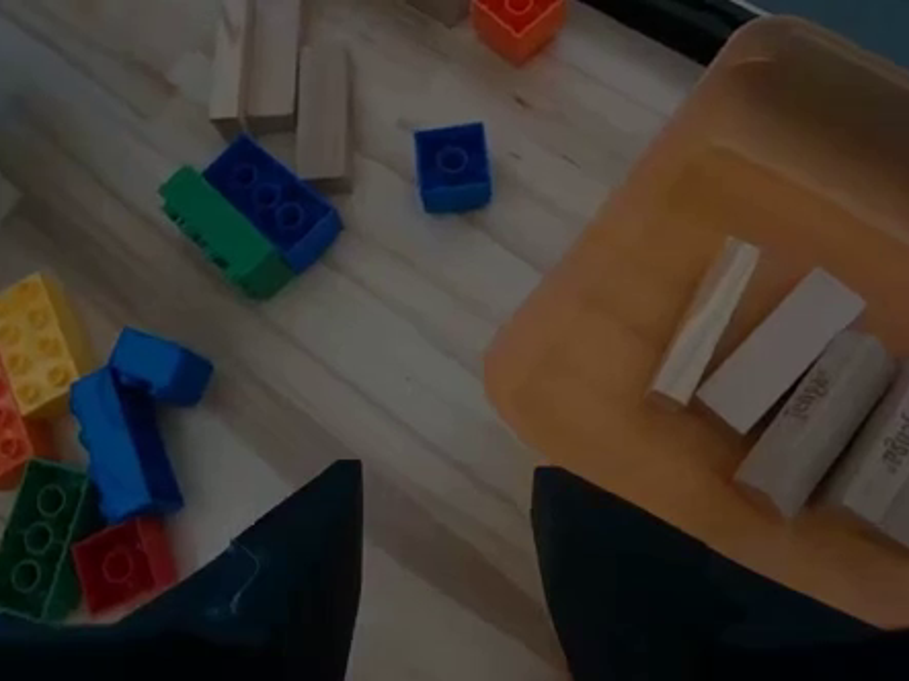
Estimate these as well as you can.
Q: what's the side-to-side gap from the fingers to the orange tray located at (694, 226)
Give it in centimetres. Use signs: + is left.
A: -12.6
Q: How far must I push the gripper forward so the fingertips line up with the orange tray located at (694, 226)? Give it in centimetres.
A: 20.7
